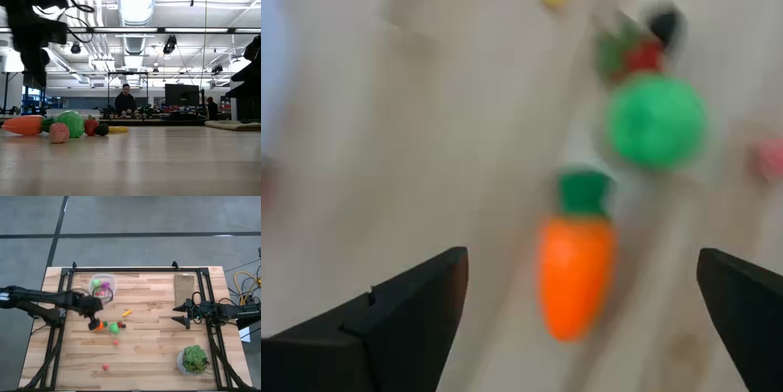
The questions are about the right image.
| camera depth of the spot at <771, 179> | 21.7 cm. |
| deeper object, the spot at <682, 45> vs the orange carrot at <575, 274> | The spot at <682, 45>. |
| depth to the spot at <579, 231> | 18.2 cm. |
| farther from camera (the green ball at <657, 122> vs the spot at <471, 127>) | The spot at <471, 127>. |
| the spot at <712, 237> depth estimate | 22.1 cm. |
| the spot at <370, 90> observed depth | 21.3 cm. |
